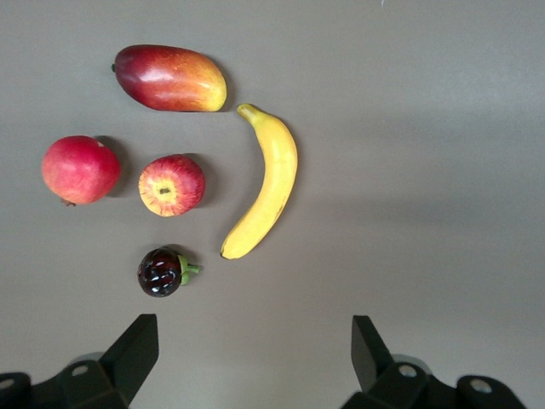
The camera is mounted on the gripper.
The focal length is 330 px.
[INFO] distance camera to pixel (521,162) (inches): 15.2
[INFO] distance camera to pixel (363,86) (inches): 14.7
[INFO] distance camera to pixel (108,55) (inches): 15.1
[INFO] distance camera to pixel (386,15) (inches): 13.9
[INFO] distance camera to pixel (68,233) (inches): 18.0
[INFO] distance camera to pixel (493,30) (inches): 13.7
